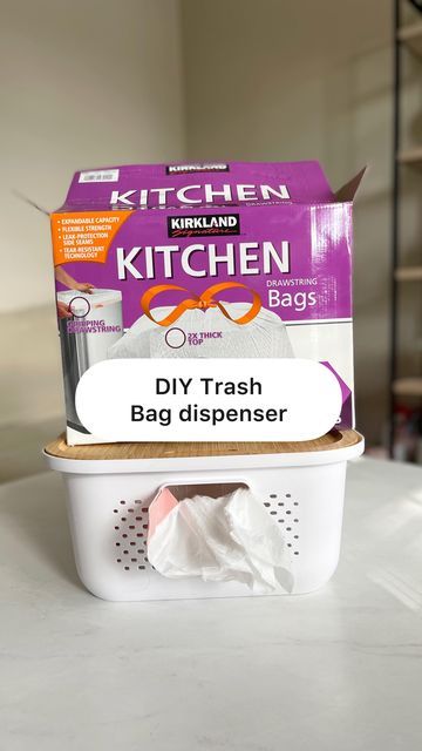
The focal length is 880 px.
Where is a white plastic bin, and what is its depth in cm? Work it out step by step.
Position in the image: (188, 471)
Edge pixels: (70, 515), (342, 494)
Apparent size = √((342 − 70)² + (515 − 494)²) = 273 px
Actual size ≈ 22.9 cm
Depth = focal length × actual size ÷ apparent size = 880 × 22.9 ÷ 273 = 73.8 cm
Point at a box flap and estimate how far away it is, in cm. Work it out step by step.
Position in the image: (197, 184)
Edge pixels: (70, 189), (326, 180)
Apparent size = √((326 − 70)² + (189 − 180)²) = 256 px
Actual size ≈ 23.0 cm
Depth = focal length × actual size ÷ apparent size = 880 × 23.0 ÷ 256 = 79.1 cm
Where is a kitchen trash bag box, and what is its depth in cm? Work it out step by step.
Position in the image: (204, 269)
Edge pixels: (56, 273), (349, 262)
Apparent size = √((349 − 56)² + (273 − 262)²) = 293 px
Actual size ≈ 24.4 cm
Depth = focal length × actual size ÷ apparent size = 880 × 24.4 ÷ 293 = 73.3 cm
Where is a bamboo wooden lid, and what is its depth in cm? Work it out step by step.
Position in the image: (201, 450)
Edge pixels: (46, 452), (360, 440)
Apparent size = √((360 − 46)² + (452 − 440)²) = 314 px
Actual size ≈ 26.5 cm
Depth = focal length × actual size ÷ apparent size = 880 × 26.5 ÷ 314 = 74.3 cm
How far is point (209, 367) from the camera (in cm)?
73.7
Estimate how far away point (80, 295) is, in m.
0.725
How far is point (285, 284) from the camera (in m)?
0.734
